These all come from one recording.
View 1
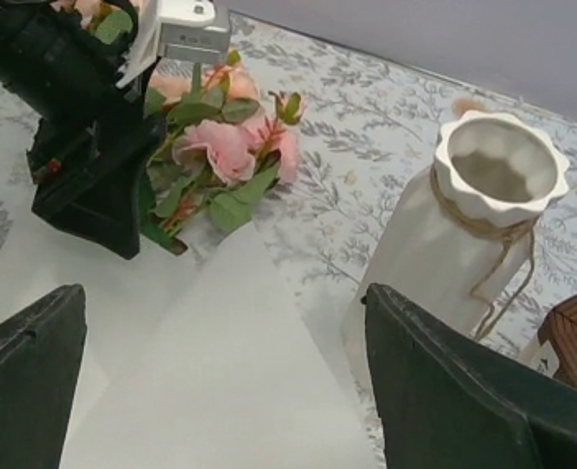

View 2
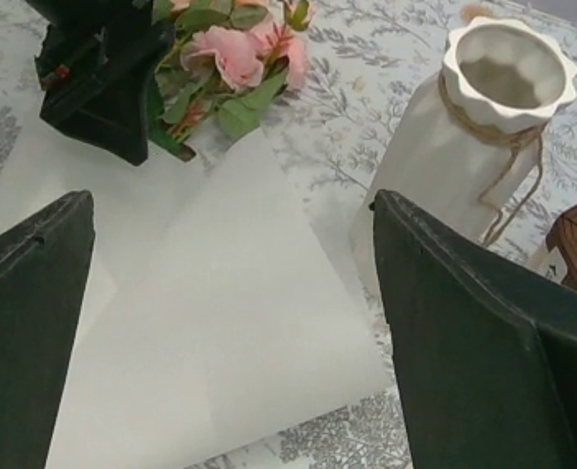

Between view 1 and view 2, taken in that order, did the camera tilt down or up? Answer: Down
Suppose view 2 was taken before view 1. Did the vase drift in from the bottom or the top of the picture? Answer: The top
